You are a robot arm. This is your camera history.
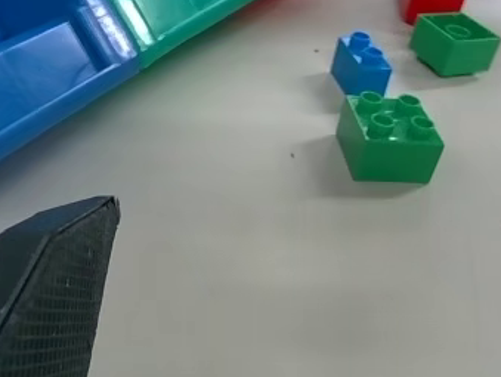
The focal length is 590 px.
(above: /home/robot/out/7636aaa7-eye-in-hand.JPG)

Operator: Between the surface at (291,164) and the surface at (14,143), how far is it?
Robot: 10.1 cm
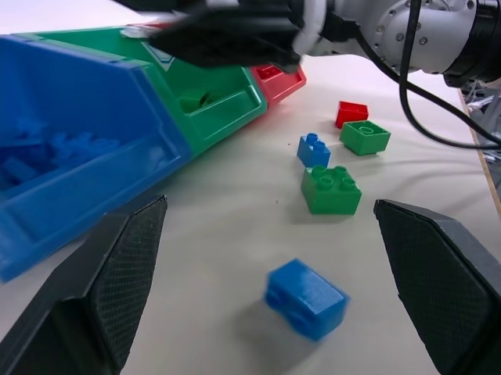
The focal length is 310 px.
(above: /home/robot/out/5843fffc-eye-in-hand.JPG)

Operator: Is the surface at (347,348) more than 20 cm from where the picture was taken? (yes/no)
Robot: no
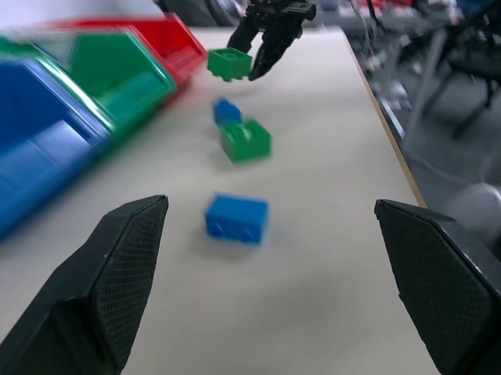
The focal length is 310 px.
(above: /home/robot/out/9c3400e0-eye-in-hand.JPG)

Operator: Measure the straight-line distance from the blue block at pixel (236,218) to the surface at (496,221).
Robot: 29.5 cm
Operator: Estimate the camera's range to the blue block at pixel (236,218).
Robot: 16.2 cm
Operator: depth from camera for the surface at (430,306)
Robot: 7.1 cm
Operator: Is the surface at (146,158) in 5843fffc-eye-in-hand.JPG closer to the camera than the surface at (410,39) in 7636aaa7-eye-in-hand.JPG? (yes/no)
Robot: yes
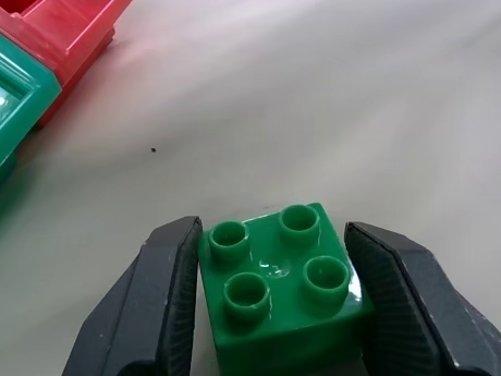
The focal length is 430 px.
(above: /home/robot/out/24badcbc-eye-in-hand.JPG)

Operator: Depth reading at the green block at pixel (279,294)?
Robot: 8.6 cm
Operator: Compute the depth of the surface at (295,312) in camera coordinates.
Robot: 8.3 cm
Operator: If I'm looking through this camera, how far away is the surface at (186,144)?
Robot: 16.4 cm
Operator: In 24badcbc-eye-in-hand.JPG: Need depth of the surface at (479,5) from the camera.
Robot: 22.6 cm
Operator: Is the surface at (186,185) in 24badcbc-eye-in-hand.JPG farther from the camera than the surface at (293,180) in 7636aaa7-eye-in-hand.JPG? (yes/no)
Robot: no
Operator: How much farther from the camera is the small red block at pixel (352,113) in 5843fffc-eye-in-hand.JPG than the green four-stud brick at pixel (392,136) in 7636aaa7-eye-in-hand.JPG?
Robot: 11.8 cm
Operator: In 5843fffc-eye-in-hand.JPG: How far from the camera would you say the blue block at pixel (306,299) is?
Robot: 13.7 cm
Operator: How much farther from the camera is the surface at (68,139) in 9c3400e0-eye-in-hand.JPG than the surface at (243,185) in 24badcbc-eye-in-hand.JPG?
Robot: 4.9 cm
